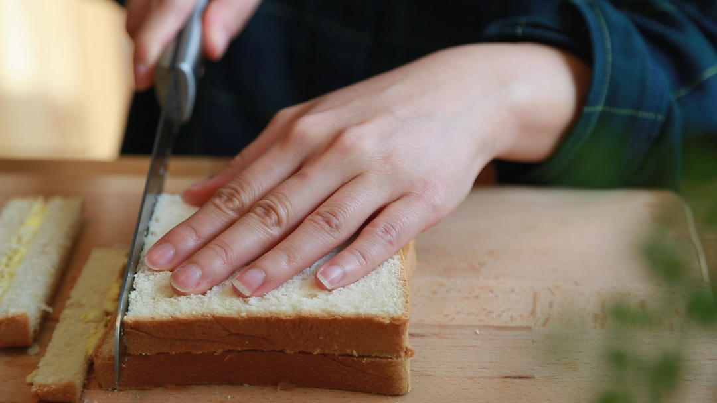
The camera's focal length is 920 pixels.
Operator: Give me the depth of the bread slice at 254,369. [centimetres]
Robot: About 34.0 cm.
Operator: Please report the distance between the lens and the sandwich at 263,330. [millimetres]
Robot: Around 332 mm.
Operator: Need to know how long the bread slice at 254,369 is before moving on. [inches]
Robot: Best guess, 4.6 in.
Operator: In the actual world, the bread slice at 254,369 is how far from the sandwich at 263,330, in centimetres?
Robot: 1.8 cm or so.
